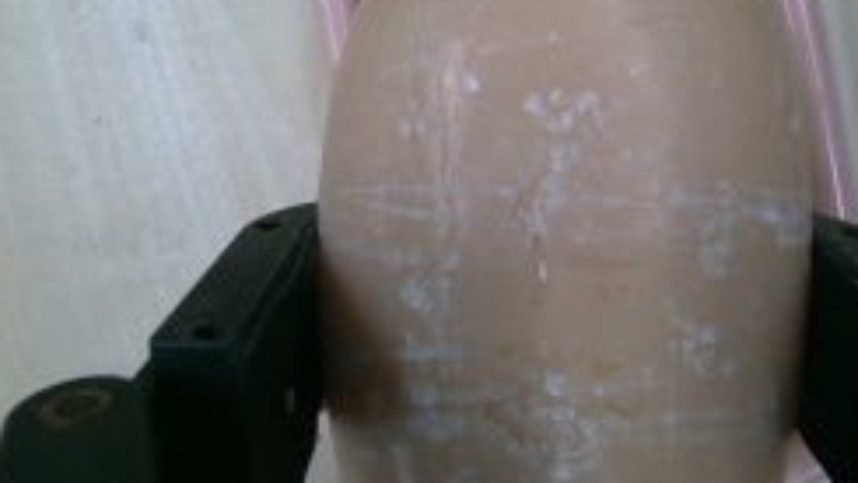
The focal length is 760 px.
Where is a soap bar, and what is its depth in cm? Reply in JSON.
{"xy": [565, 201], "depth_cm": 7.2}
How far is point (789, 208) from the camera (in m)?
0.078
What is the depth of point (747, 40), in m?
0.077
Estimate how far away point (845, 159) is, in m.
0.159
